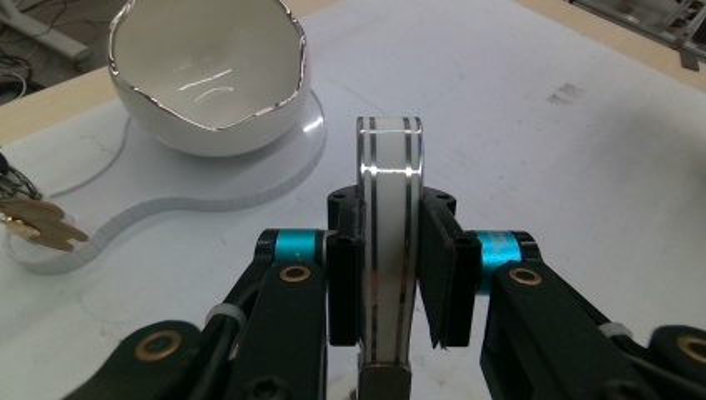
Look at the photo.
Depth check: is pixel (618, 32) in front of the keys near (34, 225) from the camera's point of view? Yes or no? no
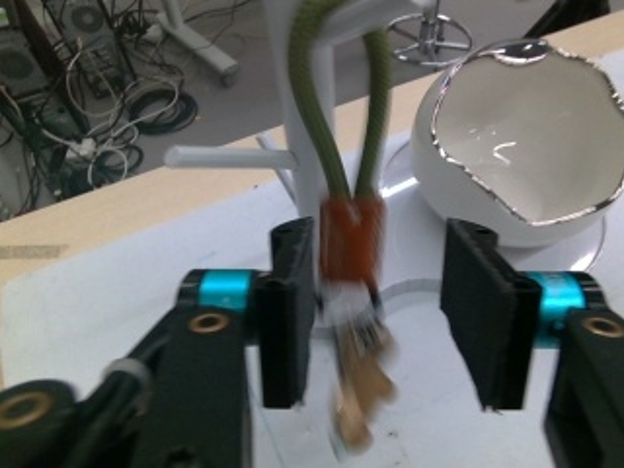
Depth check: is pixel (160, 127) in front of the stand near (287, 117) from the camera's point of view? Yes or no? no
